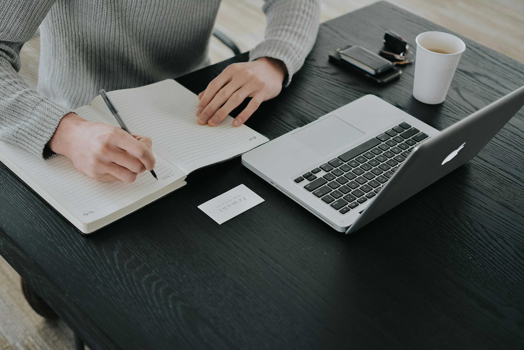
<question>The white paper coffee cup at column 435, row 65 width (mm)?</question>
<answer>roughly 70 millimeters</answer>
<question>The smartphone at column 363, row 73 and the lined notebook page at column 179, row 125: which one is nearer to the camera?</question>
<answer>The lined notebook page, it seems.</answer>
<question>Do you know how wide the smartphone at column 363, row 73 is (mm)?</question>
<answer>About 61 millimeters.</answer>
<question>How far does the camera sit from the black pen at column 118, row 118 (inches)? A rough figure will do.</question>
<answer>Roughly 36 inches from the viewpoint.</answer>
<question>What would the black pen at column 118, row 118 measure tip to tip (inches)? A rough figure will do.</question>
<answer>It's 6 inches long.</answer>
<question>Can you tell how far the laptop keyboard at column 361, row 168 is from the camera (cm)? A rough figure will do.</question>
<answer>Roughly 93 centimeters.</answer>
